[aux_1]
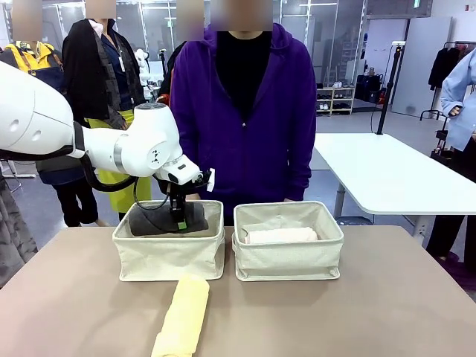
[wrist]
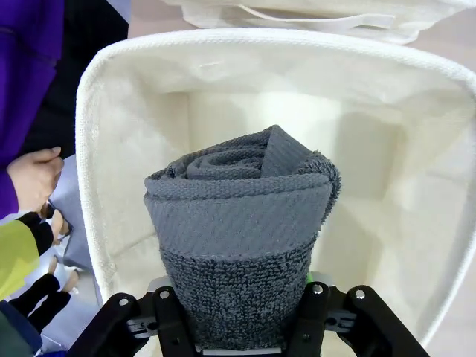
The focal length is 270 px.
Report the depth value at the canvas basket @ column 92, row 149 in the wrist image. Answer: 0.138 m.
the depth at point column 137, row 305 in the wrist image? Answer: Point column 137, row 305 in the wrist image sits about 0.098 m away.
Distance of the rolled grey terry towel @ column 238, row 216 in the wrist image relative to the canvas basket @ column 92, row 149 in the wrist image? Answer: approx 0.106 m
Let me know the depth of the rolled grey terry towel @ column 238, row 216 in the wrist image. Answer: Somewhere near 0.078 m.
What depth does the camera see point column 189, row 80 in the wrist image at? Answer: It's about 0.172 m away.
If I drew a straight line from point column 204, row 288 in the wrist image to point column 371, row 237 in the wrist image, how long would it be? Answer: Roughly 0.206 m.
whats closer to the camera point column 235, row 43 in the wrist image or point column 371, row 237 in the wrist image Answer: Point column 235, row 43 in the wrist image sits closer.
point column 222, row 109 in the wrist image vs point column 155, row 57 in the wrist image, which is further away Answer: Point column 222, row 109 in the wrist image lies farther out.
